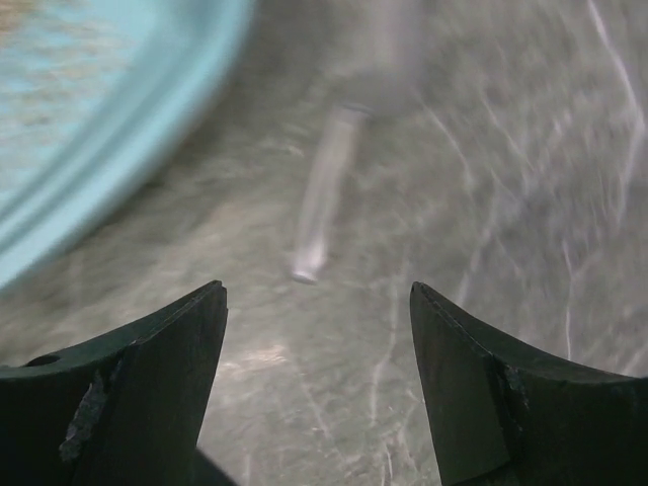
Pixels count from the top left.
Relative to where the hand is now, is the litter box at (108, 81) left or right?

I'm going with left.

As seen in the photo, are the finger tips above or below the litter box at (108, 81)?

In the photo, the finger tips are below the litter box at (108, 81).

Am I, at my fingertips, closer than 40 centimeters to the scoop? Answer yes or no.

Yes.

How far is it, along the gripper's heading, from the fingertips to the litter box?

Approximately 7.8 centimeters.

